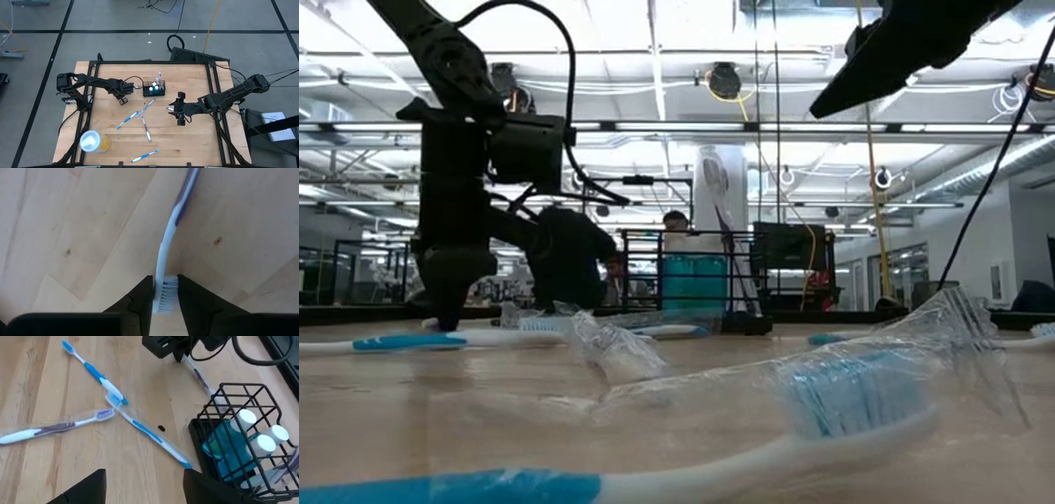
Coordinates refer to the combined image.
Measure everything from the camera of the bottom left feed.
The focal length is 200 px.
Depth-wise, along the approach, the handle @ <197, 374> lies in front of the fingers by 34.8 centimeters.
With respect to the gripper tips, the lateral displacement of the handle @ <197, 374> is 14.0 centimeters to the right.
